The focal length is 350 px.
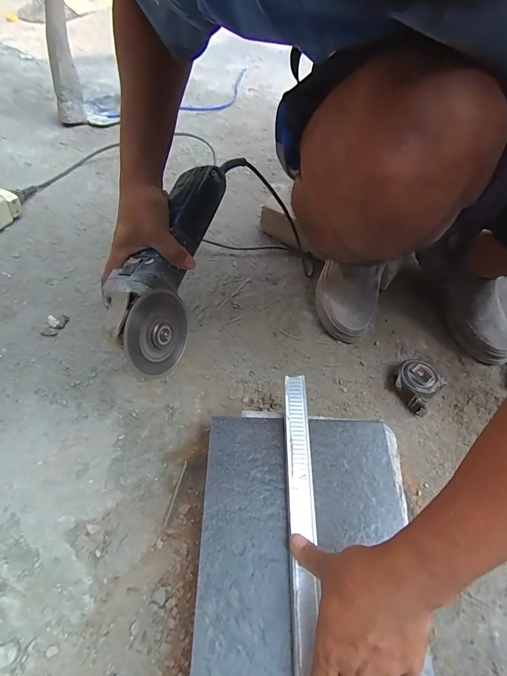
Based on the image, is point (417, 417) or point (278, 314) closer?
point (417, 417)

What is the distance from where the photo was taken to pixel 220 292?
0.67 meters

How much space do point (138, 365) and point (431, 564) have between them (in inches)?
11.33

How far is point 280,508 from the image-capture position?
38.3 cm

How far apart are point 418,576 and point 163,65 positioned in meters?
0.54

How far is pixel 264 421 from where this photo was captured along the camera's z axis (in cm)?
43.9

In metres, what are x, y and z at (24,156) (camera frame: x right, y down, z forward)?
(-0.535, -0.423, 0.816)

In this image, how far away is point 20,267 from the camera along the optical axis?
2.117 ft

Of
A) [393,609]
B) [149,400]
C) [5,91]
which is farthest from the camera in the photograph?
[5,91]

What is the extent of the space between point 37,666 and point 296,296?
60.6 centimetres

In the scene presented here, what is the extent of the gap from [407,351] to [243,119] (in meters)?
0.84

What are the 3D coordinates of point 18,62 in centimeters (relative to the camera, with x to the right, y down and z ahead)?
(-73.7, -86.5, 109.7)

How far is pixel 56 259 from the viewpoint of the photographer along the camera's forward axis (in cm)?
67.6

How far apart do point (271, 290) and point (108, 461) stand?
0.41 metres

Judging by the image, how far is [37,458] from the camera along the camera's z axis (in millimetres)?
450

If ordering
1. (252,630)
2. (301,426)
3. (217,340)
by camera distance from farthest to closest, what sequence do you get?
(217,340)
(301,426)
(252,630)

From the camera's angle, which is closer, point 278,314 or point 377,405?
point 377,405

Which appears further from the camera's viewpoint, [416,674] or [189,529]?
[189,529]

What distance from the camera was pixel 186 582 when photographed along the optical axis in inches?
16.00

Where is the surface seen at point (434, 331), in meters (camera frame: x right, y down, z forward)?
(0.342, -0.013, 0.660)

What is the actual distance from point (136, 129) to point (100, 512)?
1.494ft

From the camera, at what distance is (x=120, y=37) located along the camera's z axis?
38.8 cm

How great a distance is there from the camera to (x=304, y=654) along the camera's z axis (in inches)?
12.08
